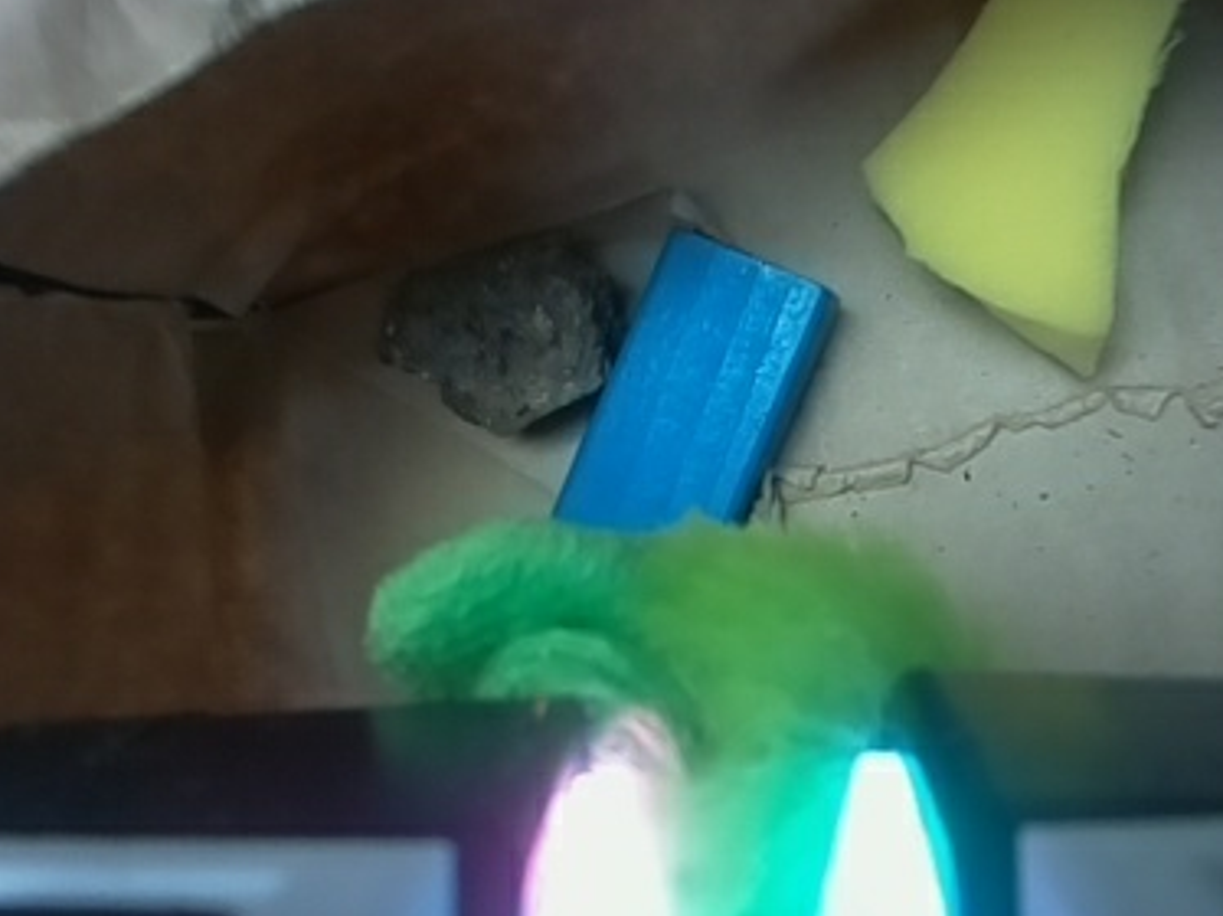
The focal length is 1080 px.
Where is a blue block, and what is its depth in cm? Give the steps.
Position in the image: (727, 338)
Opposite edges: (615, 370), (780, 441)
Apparent size = √((780 − 615)² + (441 − 370)²) = 180 px
Physical size ≈ 2.9 cm
Distance from the camera = focal length × physical size / apparent size = 1080 × 2.9 / 180 = 17.4 cm
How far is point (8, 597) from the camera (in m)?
0.150
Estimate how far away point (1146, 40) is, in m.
0.151
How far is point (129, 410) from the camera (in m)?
0.170
